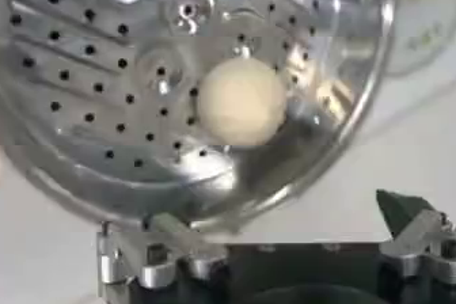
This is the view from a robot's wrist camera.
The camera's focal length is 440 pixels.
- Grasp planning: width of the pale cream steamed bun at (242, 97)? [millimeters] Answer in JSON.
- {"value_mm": 68}
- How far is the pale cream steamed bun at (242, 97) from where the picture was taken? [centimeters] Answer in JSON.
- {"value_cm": 33.9}
